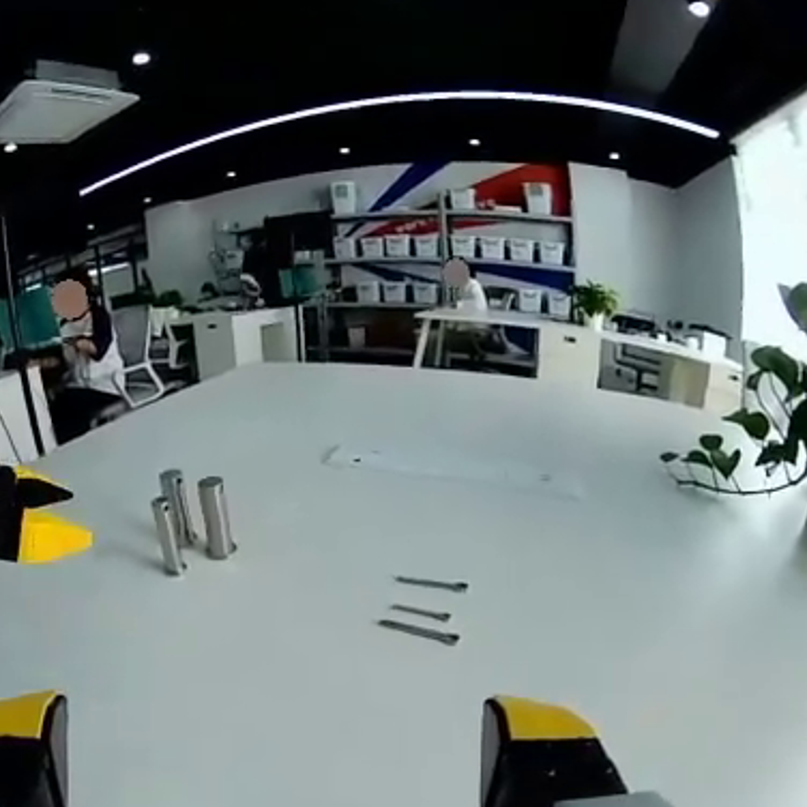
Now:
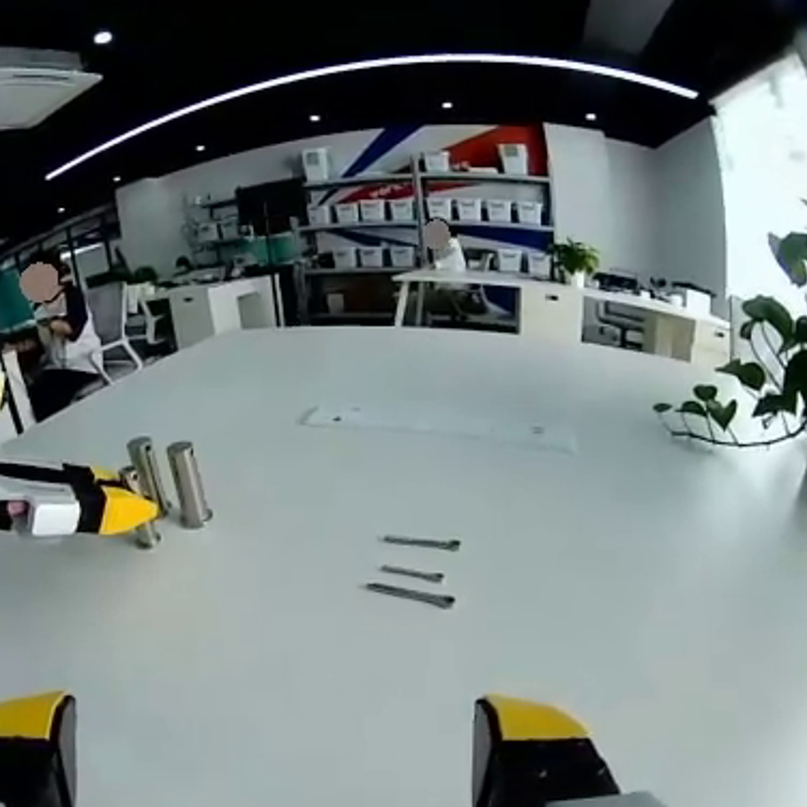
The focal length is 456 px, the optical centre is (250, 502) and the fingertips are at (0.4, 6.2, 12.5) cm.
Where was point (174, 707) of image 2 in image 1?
[190, 724]
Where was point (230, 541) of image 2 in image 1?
[253, 574]
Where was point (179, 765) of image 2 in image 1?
[190, 778]
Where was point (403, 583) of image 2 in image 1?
[412, 621]
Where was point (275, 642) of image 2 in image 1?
[291, 670]
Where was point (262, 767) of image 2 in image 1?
[273, 784]
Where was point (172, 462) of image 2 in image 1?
[202, 496]
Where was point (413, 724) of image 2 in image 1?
[416, 749]
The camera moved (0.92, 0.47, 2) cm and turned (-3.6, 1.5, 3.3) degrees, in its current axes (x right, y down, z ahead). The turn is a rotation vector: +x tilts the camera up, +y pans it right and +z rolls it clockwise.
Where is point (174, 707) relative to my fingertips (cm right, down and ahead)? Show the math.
Same point in image 1: (190, 724)
Lens distortion: too large to triangulate
Depth by eye ≈ 20.7 cm
Right of the camera ≈ -3.7 cm
Down from the camera ≈ 10.1 cm
From the fingertips = (right, down, depth) − fingertips = (-3.7, 10.1, 20.7) − (0.4, 6.2, 12.5) = (-4.1, 3.9, 8.2) cm
Would closing now pinch that exact spot? no
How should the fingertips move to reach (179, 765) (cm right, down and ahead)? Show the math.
Same point in image 1: (190, 778)
Lens distortion: too large to triangulate
Depth by eye ≈ 17.8 cm
Right of the camera ≈ -3.2 cm
Down from the camera ≈ 11.7 cm
From the fingertips = (right, down, depth) − fingertips = (-3.2, 11.7, 17.8) − (0.4, 6.2, 12.5) = (-3.6, 5.5, 5.3) cm
Would closing now pinch that exact spot? no
